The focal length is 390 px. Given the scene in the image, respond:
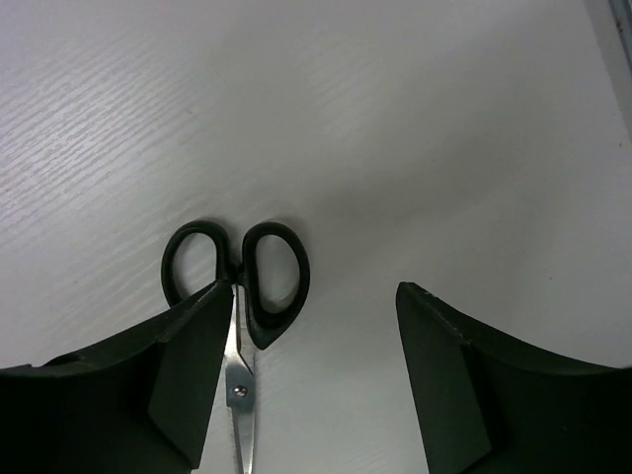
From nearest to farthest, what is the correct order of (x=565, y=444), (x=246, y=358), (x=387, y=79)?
(x=565, y=444), (x=387, y=79), (x=246, y=358)

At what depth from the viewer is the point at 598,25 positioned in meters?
0.160

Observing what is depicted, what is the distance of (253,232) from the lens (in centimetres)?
16.5

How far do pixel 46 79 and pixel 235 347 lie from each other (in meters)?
0.135

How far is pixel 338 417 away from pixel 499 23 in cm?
19.8

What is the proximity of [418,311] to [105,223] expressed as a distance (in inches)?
5.24

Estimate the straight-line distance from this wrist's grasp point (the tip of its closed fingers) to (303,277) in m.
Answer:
0.026

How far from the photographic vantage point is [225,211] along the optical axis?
0.553 feet

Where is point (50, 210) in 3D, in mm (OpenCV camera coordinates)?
(-110, -10, 162)

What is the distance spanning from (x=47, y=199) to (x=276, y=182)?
0.315 feet

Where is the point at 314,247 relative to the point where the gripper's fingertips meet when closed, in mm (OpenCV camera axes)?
(1, -15, 27)

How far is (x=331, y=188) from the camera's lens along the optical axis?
17.0 centimetres

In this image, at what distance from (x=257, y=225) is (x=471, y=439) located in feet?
0.373

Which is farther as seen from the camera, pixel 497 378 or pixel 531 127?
pixel 531 127

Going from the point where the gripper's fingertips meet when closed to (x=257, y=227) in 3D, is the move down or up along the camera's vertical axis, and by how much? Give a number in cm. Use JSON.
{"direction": "up", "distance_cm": 2.4}

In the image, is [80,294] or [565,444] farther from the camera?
[80,294]

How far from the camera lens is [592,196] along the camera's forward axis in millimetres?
181

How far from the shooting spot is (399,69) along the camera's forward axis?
0.158 meters

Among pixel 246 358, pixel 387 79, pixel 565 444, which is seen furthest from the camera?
pixel 246 358

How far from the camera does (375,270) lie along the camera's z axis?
18.2 centimetres

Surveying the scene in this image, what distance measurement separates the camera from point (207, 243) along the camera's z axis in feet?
0.560

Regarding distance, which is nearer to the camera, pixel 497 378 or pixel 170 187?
pixel 497 378

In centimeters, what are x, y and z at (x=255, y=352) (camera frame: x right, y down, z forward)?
(-2.8, 5.6, 18.8)

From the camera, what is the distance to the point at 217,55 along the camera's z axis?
0.495 feet

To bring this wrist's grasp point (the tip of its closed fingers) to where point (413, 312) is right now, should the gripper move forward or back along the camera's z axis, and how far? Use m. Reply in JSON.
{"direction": "back", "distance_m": 0.025}

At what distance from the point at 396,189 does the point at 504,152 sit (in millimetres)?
51

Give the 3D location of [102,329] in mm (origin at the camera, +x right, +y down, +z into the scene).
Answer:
(-98, 44, 180)
